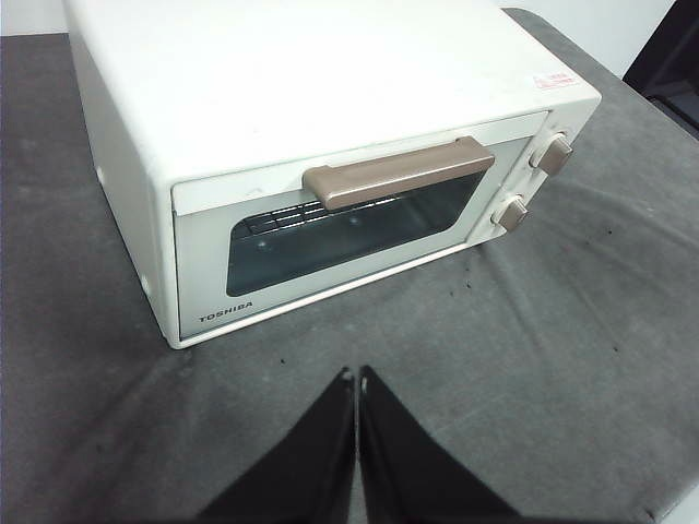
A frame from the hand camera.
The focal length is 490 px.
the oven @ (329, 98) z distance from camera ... 0.310 m.
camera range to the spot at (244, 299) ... 0.376 m.
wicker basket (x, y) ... Not in this picture.
